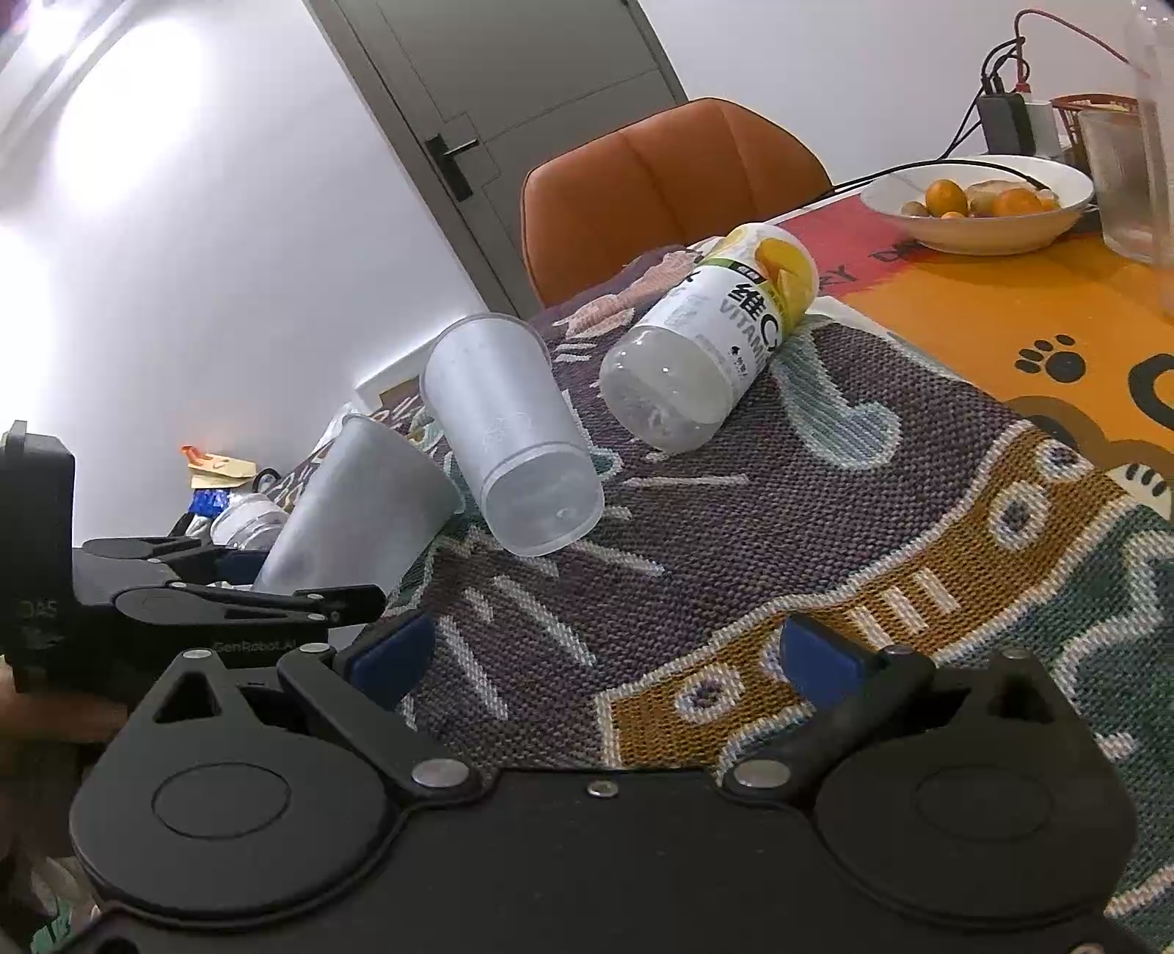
- To crop this photo so the frosted cup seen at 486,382 is cut out but the plastic bottle seen at 687,362 stays in, which side should be trimmed: left or right?
= left
- When the plastic bottle seen at 687,362 is spotted after the frosted cup during a straight side-to-side glance across the photo, toward which side, left or right, is the glance moving?
= right
